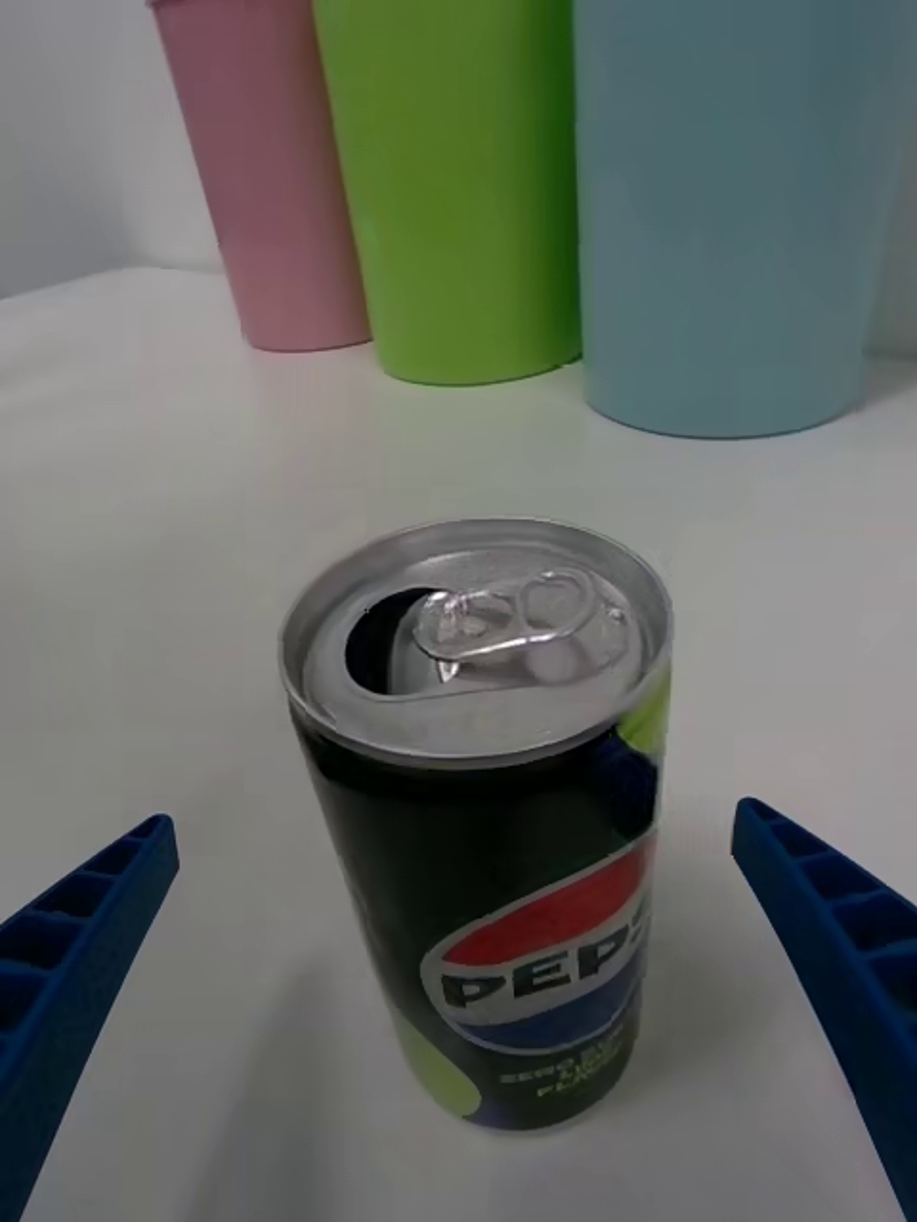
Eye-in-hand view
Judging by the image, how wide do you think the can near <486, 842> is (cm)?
4.6 cm
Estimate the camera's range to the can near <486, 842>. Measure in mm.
87 mm
